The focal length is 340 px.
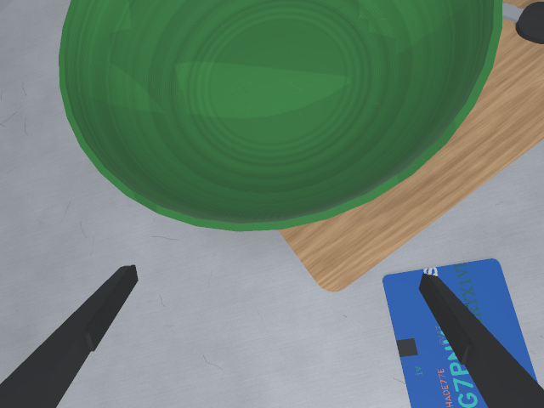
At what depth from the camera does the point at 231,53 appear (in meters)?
0.20

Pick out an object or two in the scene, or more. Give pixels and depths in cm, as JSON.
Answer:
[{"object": "bowl", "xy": [269, 99], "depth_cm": 19.2}, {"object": "key", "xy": [527, 20], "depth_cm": 17.7}, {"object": "card", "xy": [427, 342], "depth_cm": 15.5}]

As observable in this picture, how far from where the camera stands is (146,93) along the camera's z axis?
18.9 centimetres

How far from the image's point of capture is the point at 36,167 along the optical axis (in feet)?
0.71

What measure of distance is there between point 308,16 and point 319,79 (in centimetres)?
4.2

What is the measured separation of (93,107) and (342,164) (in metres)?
0.12

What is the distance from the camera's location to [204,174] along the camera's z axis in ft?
0.57

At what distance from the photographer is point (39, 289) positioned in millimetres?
196

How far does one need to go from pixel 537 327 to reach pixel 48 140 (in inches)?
11.42

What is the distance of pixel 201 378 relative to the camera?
16.9 centimetres

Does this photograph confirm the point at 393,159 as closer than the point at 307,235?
Yes

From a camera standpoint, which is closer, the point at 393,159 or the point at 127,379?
the point at 393,159

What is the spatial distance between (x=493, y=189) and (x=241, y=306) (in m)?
0.14

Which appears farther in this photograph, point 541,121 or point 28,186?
point 28,186

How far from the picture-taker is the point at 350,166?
16.1 centimetres

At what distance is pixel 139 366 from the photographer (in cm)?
17.6

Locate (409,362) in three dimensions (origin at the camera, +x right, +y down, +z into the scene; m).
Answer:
(0.063, 0.073, 0.154)

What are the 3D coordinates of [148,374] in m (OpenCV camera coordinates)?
(-0.064, 0.089, 0.174)
